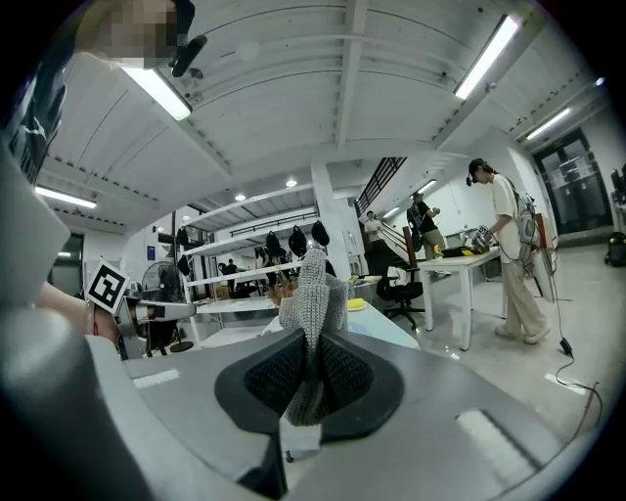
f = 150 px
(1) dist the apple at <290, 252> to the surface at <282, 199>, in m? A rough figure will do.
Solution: I can't answer that: there isn't an apple in the photo.
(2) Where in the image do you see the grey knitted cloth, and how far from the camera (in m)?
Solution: <311, 293>, 0.1 metres
